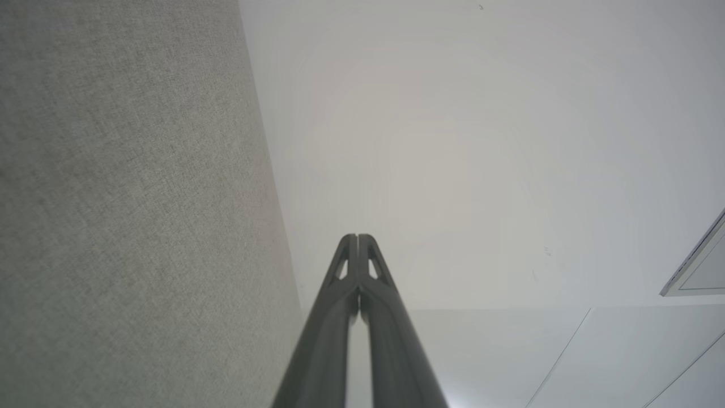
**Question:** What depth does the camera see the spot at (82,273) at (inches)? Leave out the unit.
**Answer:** 5.2

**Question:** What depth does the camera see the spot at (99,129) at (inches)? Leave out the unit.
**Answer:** 5.5

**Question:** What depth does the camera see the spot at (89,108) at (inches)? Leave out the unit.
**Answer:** 5.3

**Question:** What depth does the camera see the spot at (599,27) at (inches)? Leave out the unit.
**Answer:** 15.5

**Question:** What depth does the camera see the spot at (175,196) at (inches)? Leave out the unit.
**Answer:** 7.6

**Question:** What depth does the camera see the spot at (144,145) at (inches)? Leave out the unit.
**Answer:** 6.6

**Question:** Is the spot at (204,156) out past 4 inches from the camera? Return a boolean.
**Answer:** true

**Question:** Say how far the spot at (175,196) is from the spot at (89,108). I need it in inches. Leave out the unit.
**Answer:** 2.9

